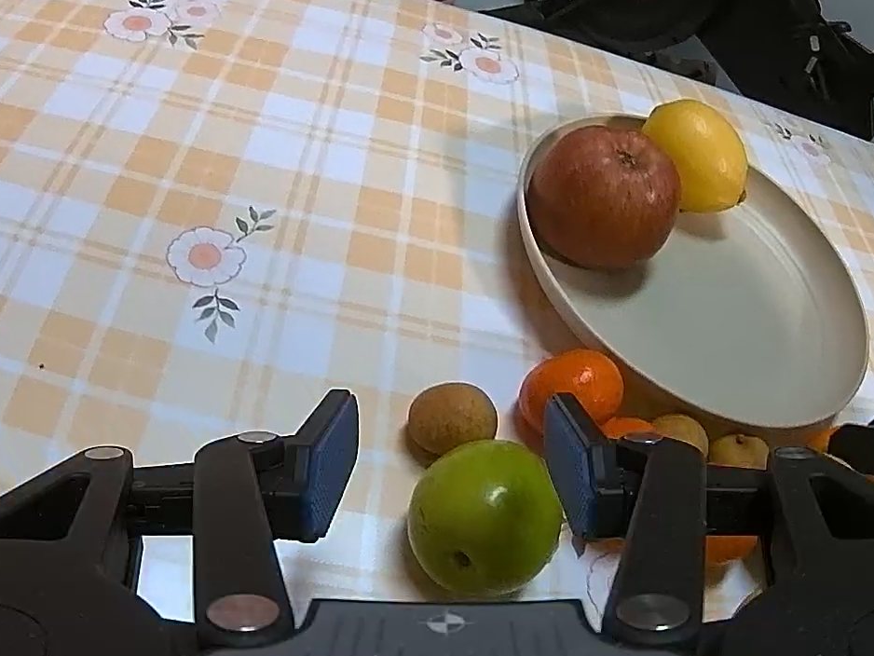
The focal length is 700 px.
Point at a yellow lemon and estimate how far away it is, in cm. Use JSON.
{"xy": [699, 155], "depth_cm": 33.6}
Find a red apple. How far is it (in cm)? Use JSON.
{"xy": [604, 197], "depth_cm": 27.8}
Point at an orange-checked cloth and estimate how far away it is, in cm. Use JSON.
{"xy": [91, 190], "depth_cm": 26.6}
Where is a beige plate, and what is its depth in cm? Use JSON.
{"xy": [762, 348], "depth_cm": 31.1}
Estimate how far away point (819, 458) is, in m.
0.09
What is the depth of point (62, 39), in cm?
32.7
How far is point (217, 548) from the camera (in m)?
0.07
